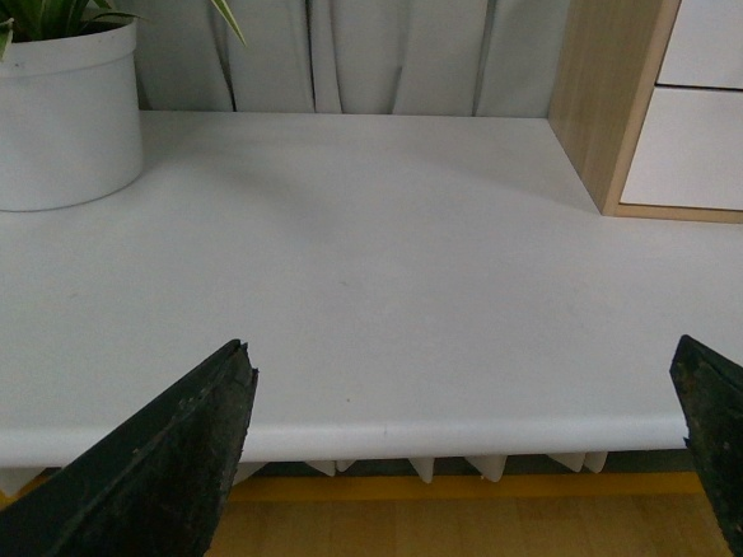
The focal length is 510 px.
Is the white plant pot at <65, 112> on the gripper's right or left side?
A: right B: left
-> B
How far is the white plant pot at <65, 112> from where the picture was taken?
A: 22.5 cm B: 13.1 cm C: 38.9 cm
-> C
